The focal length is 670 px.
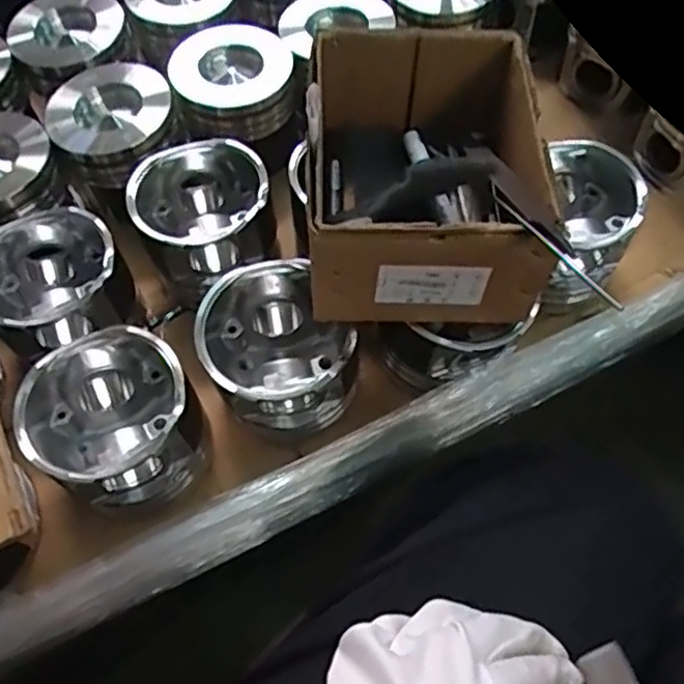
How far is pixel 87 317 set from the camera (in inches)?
20.03

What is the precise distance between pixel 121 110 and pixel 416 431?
0.395 metres

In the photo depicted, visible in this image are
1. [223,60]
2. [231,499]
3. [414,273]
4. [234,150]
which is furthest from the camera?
[223,60]

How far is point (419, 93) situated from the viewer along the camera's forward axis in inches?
20.33

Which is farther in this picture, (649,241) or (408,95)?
(649,241)

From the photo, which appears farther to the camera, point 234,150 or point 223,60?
point 223,60

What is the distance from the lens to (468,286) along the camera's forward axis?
42.7cm

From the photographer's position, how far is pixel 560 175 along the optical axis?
1.862 feet

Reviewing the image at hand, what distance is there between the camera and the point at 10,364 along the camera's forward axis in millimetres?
579

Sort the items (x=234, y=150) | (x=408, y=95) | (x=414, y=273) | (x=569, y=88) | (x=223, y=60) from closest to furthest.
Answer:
(x=414, y=273)
(x=408, y=95)
(x=234, y=150)
(x=223, y=60)
(x=569, y=88)

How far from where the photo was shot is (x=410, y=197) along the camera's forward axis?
42.9 cm

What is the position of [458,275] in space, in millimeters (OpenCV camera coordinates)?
(72, -41, 417)

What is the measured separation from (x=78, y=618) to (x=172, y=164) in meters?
0.353

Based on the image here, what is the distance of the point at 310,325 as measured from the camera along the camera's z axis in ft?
1.716

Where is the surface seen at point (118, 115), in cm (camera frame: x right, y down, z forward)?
(-20.3, -20.6, 61.0)

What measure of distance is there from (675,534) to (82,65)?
2.758 ft

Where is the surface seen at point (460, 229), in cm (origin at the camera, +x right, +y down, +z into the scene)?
(6.8, -6.4, 38.4)

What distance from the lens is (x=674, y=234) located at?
0.623 metres

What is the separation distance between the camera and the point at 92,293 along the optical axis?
0.503m

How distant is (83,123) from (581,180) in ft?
1.428

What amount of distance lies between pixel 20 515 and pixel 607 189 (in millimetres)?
509

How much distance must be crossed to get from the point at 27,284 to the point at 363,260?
31.3 centimetres

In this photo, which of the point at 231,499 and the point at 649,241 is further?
the point at 649,241
